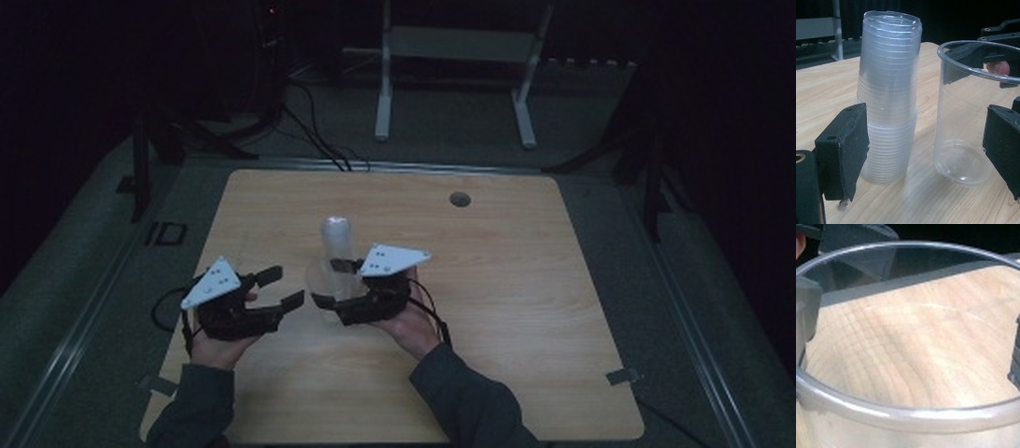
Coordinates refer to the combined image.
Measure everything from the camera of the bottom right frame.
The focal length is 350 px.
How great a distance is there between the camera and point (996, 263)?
8.8 cm

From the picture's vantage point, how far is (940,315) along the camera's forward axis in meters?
0.098

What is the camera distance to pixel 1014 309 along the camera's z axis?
0.290 feet

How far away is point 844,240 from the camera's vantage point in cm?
16.8

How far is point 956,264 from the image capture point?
0.301 ft

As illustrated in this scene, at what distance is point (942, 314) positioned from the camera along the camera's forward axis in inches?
3.84

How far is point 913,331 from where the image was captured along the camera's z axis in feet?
0.325

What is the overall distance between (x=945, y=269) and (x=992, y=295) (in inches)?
0.54

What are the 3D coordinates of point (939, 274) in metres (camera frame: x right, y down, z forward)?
(0.008, -0.017, 0.094)

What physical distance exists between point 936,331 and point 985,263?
24mm

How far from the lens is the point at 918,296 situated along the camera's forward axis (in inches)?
3.77

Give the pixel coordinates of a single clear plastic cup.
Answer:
(921, 384)

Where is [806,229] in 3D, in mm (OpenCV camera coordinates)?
(-53, -55, 173)
